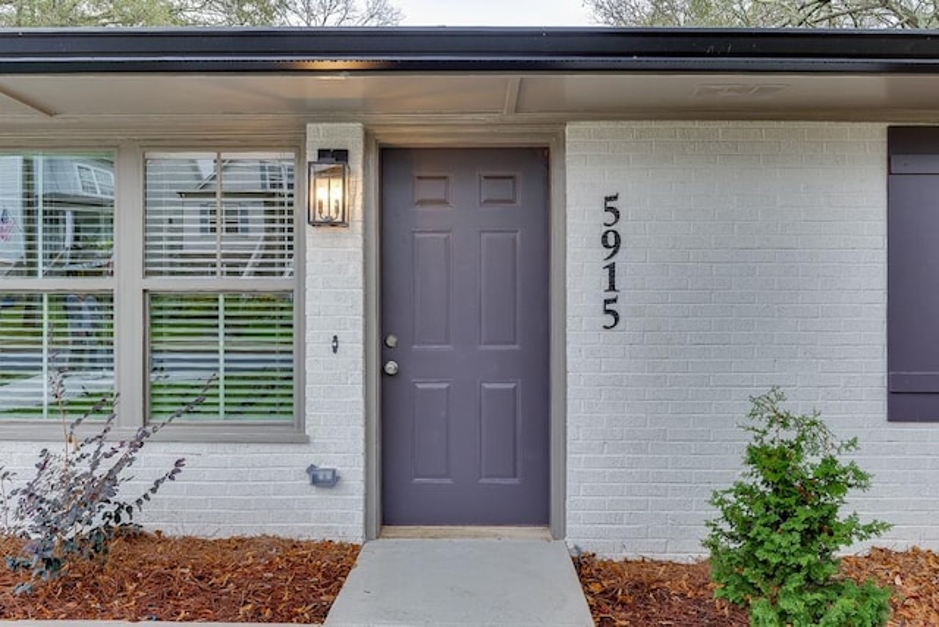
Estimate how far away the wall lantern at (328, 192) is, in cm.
303.7
